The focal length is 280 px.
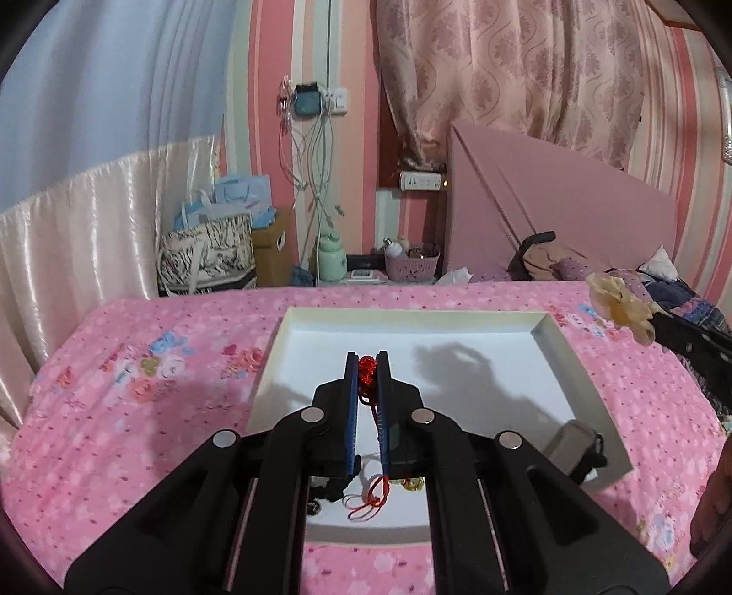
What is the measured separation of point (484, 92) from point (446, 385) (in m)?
1.01

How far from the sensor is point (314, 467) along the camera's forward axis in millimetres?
61

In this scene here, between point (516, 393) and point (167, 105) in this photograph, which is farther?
point (167, 105)

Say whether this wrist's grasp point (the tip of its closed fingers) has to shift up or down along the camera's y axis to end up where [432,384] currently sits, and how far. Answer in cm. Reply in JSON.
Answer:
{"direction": "down", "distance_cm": 5.7}

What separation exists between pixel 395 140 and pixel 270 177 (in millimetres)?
446

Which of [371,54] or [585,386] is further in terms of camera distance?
[371,54]

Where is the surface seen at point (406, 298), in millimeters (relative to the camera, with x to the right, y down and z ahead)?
(55, 9, 375)

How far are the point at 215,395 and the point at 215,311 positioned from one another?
0.450 ft

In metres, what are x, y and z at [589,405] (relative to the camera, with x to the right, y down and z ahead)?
(0.233, 0.118, 0.208)

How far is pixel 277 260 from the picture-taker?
2.670 feet

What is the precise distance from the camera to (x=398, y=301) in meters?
0.37

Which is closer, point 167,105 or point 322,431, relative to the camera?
point 322,431

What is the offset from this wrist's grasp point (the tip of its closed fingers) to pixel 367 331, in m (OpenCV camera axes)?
(0.003, 0.010, 0.192)

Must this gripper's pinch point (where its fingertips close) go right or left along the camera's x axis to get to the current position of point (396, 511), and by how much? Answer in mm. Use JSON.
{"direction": "right", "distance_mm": 23}

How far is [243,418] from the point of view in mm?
223

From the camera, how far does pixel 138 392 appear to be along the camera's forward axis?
21.5 cm

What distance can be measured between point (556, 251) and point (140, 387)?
3.959 feet

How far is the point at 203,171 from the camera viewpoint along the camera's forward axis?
80.3 cm

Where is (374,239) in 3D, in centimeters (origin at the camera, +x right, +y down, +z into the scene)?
(3.4, -19.6, 104.2)

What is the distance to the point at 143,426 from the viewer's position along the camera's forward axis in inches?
7.37

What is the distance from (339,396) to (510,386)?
0.25 m

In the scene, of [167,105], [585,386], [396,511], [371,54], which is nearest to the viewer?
[396,511]

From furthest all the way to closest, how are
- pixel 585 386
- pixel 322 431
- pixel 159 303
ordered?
pixel 159 303 → pixel 585 386 → pixel 322 431

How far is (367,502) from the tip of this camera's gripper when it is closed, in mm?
123

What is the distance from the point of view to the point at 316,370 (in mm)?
278

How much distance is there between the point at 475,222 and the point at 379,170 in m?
0.37

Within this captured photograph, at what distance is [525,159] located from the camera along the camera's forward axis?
83.5 cm
